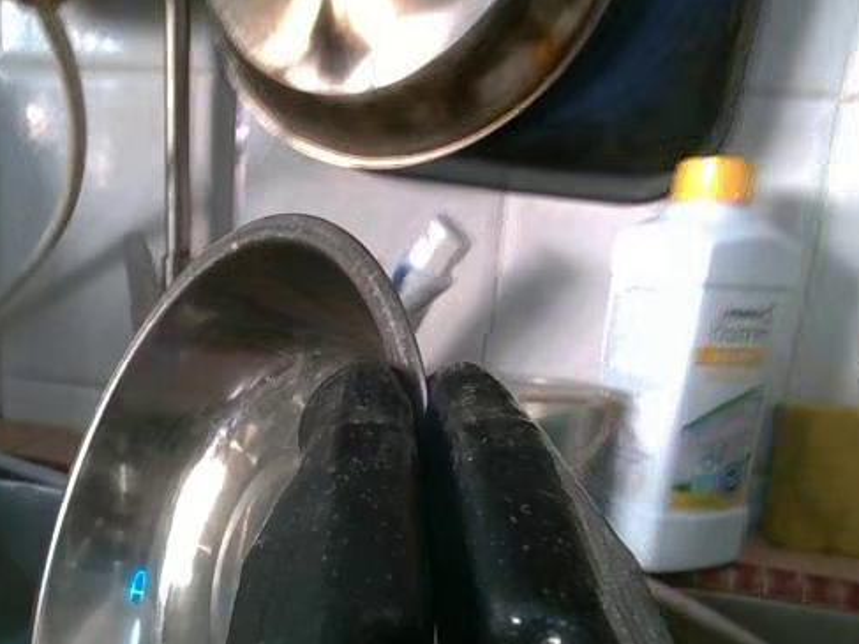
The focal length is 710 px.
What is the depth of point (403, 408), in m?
0.085
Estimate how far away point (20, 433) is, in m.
0.536
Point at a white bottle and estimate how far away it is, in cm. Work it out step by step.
Location: (704, 274)
Edges: (649, 570), (726, 157)
Size in pixels = √((726 − 649)² + (570 − 157)²) = 420 px
True size ≈ 22.3 cm
Distance from the camera = focal length × true size / size in pixels = 710 × 22.3 / 420 = 37.7 cm
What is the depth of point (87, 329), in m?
0.536
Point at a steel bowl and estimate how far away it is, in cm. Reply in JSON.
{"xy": [186, 463], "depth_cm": 20.6}
